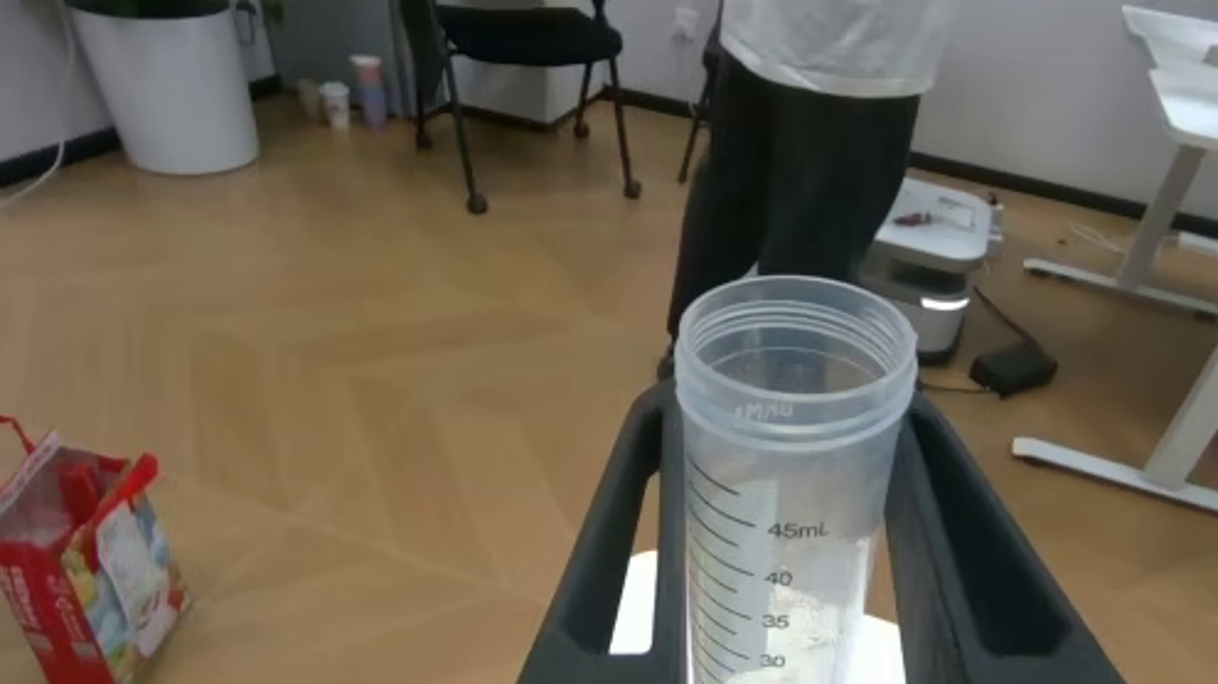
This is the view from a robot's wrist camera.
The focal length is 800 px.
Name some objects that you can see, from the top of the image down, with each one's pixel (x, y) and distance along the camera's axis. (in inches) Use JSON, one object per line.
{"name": "paper cup", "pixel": [367, 67], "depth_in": 100.8}
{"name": "white plant pot", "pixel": [175, 92], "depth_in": 83.2}
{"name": "paper cup", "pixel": [335, 97], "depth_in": 102.4}
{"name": "paper cup", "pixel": [372, 99], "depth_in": 104.0}
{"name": "white robot vacuum station", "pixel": [923, 259], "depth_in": 69.7}
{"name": "black power adapter", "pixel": [1017, 367], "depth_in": 73.6}

